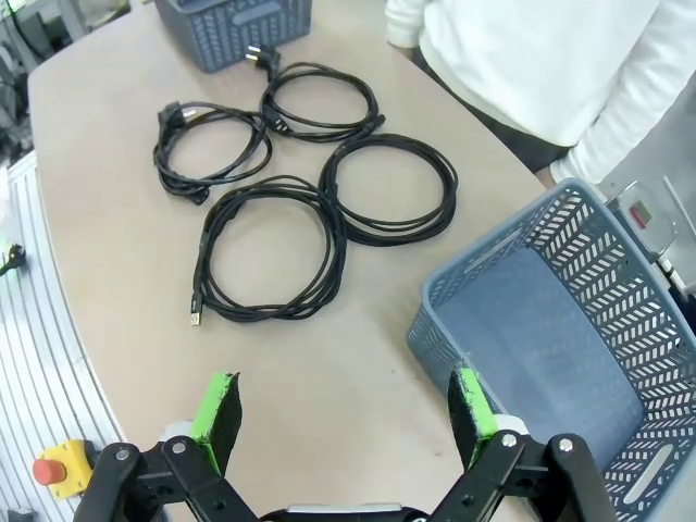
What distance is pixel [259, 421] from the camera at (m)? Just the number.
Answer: 0.361
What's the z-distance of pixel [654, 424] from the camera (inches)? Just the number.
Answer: 13.0
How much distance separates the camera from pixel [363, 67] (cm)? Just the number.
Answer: 55.9
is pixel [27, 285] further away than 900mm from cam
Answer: No.
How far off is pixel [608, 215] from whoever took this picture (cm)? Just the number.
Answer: 32.4
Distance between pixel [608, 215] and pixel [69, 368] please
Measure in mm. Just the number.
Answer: 746
